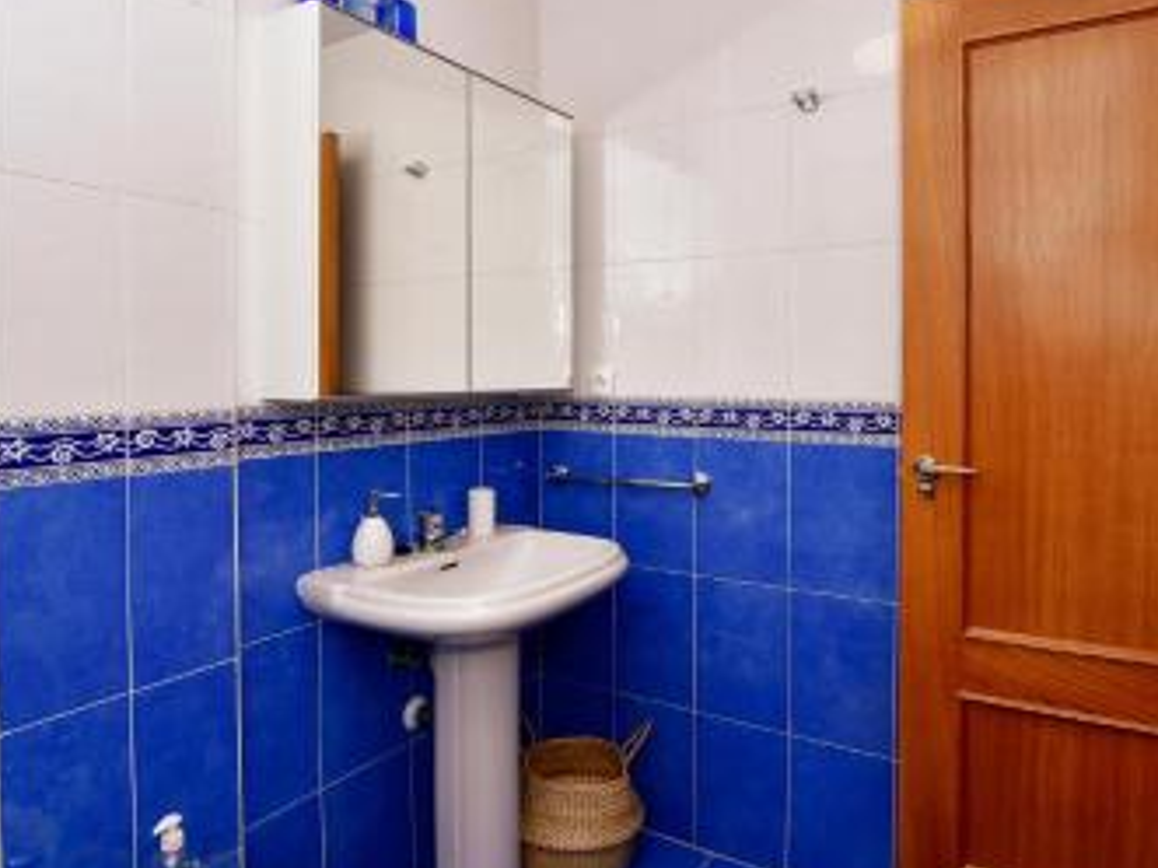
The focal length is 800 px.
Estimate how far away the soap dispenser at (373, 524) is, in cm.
161.7
